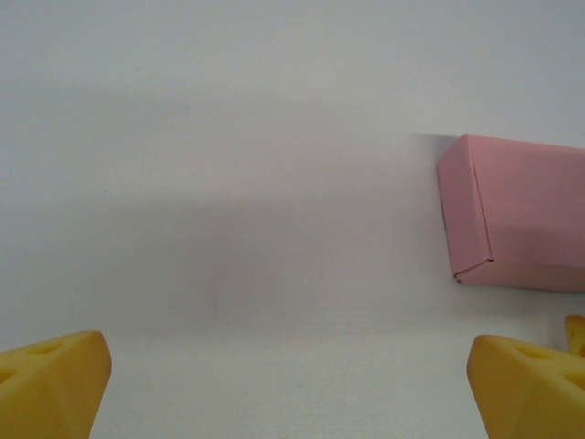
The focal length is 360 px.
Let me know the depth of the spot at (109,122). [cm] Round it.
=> It's about 28 cm away.
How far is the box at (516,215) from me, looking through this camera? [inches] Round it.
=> The box at (516,215) sits about 10 in away.
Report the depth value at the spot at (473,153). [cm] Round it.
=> About 26 cm from the camera.
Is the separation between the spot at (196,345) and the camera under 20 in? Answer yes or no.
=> yes
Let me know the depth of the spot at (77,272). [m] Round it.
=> That's 0.23 m.
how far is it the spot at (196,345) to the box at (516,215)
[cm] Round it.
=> Straight line: 23 cm.
